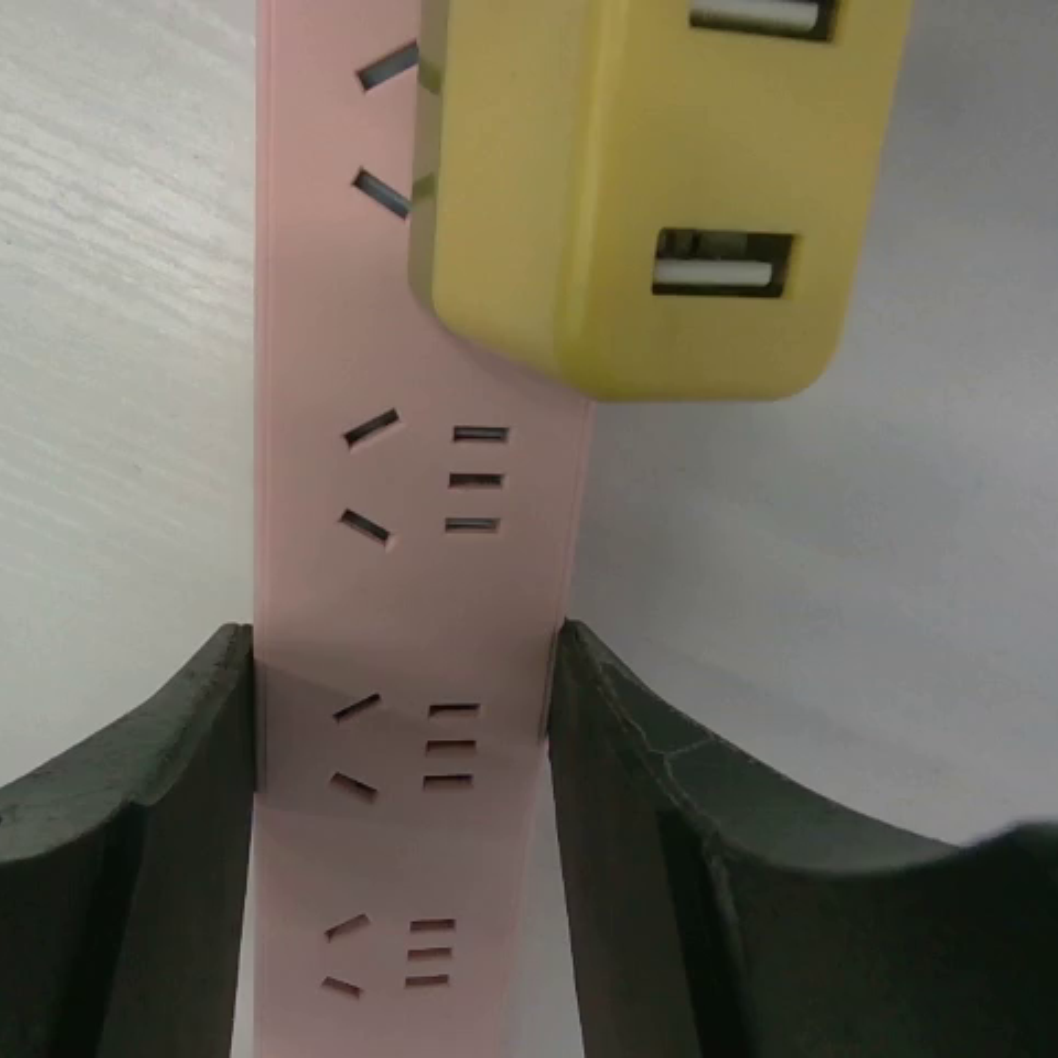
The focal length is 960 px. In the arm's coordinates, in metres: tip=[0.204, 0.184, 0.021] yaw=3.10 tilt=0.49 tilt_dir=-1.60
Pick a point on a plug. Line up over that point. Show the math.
Plug: pixel (651, 131)
Where the gripper would land: (406, 639)
Offset right in the image ≈ 0.020 m
Offset up in the image ≈ 0.074 m
Image right, in the arm's axes = (cos(yaw), sin(yaw)) = (cos(3.10), sin(3.10)) = (-0.999, 0.042)
Image up, in the arm's axes = (-sin(yaw), cos(yaw)) = (-0.042, -0.999)
Move = offset right × image right + offset up × image up = 0.020 × (-0.999, 0.042) + 0.074 × (-0.042, -0.999) = (-0.023, -0.073) m
New position = tip + move = (0.204, 0.184) + (-0.023, -0.073) = (0.181, 0.111) m
Length of the move = √((-0.023)² + (-0.073)²) = 0.077 m
Lined up to begin with (within 0.02 m)? 0.077 ≥ 0.02, so no
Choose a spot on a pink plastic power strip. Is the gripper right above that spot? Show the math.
Pink plastic power strip: pixel (424, 446)
Where the gripper would land: (406, 639)
Offset right in the image ≈ 0.003 m
Offset up in the image ≈ 0.036 m
Image right, in the arm's axes = (cos(yaw), sin(yaw)) = (cos(3.10), sin(3.10)) = (-0.999, 0.042)
Image up, in the arm's axes = (-sin(yaw), cos(yaw)) = (-0.042, -0.999)
Move = offset right × image right + offset up × image up = 0.003 × (-0.999, 0.042) + 0.036 × (-0.042, -0.999) = (-0.005, -0.036) m
New position = tip + move = (0.204, 0.184) + (-0.005, -0.036) = (0.199, 0.148) m
Length of the move = √((-0.005)² + (-0.036)²) = 0.036 m
Lined up (within 0.02 m)? 0.036 ≥ 0.02, so no
